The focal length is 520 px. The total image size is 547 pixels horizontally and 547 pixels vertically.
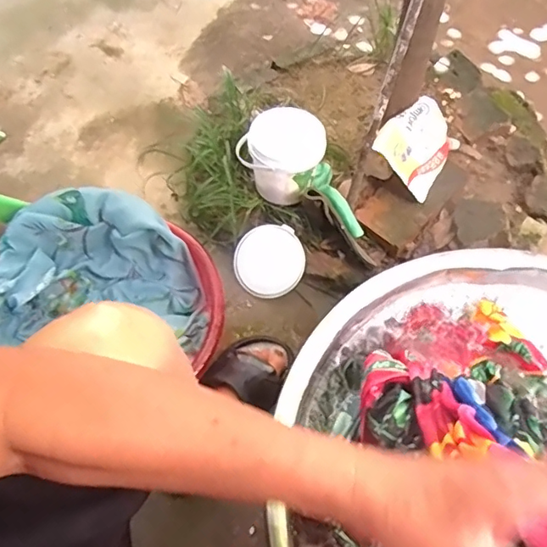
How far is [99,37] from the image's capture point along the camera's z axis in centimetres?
129.2

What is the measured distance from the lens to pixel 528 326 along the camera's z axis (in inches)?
28.85

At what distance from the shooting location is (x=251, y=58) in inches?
49.68

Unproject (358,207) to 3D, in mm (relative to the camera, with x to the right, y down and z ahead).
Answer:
(152, -119, 936)

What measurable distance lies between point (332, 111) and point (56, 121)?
61.7 centimetres

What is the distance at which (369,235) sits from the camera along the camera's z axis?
92.9 centimetres

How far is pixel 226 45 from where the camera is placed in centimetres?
124.2

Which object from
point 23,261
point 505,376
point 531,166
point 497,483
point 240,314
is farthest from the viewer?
point 531,166

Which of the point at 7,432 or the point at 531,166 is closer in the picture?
the point at 7,432

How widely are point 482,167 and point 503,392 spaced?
0.579m

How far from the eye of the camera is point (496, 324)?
0.731m

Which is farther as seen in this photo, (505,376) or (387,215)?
(387,215)

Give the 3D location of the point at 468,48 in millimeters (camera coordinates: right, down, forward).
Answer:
(474, -548, 1264)

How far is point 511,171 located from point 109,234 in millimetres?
756

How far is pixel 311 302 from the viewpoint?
34.96 inches

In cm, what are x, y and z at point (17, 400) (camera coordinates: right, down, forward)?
(-13.2, 6.5, 27.1)

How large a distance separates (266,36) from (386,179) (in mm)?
546

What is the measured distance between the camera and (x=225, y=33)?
1250mm

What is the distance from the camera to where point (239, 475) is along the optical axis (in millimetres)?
286

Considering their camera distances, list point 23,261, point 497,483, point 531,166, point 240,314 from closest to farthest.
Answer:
point 497,483, point 23,261, point 240,314, point 531,166

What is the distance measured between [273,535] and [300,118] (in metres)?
0.607

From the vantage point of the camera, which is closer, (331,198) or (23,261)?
(23,261)

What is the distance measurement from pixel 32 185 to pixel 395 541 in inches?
38.33
